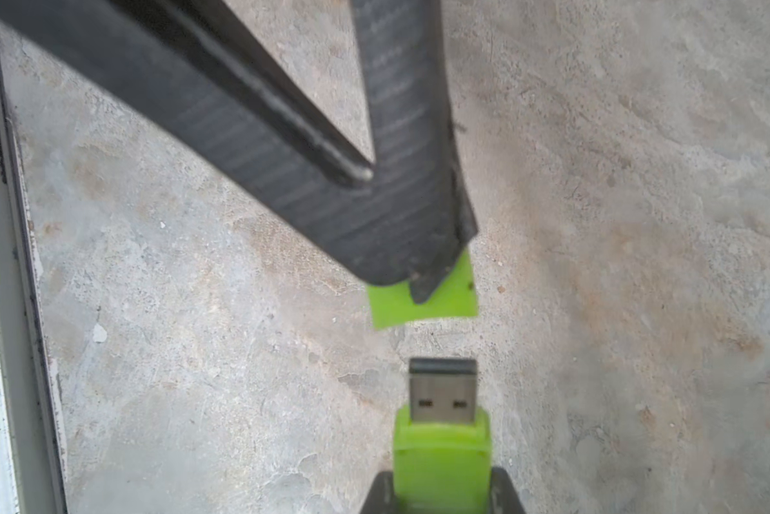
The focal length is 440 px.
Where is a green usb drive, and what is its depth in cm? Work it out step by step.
Location: (440, 423)
Opposite edges: (393, 462), (490, 462)
Apparent span = 490 - 393 = 97 px
True span ~ 1.8 cm
Distance from the camera = focal length * true span / apparent span = 440 * 1.8 / 97 = 8.2 cm
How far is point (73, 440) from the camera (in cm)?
19.7
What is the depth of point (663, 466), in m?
0.203
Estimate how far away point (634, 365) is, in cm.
21.3
